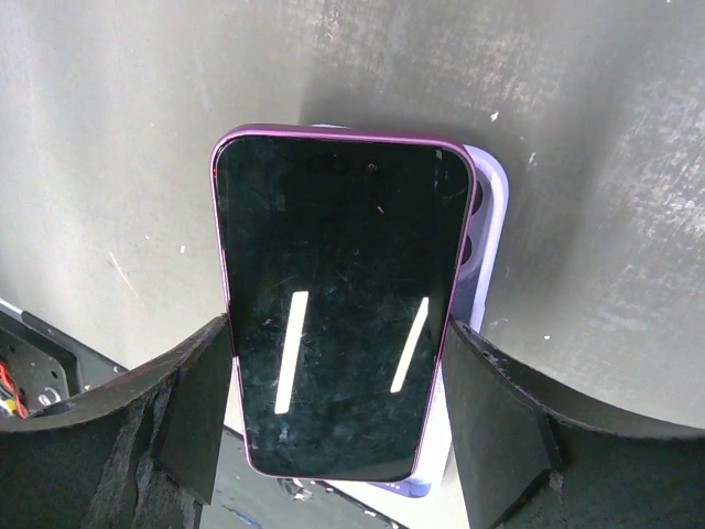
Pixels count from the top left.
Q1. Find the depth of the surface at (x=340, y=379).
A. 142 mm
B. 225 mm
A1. A

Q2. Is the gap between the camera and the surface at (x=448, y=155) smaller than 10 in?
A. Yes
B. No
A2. A

